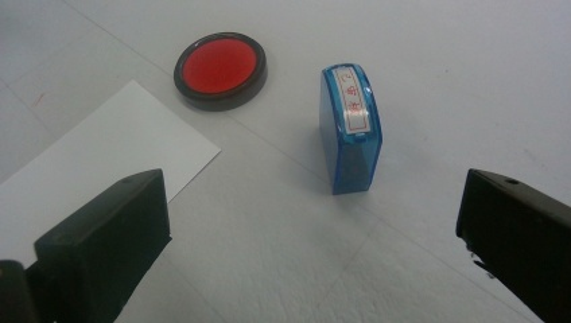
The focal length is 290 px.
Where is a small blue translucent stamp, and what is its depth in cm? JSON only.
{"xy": [349, 124], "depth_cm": 12.6}
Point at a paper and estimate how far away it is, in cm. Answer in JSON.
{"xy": [131, 139], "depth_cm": 20.7}
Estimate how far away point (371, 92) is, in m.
0.130
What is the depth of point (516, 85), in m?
0.192
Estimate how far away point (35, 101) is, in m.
0.236
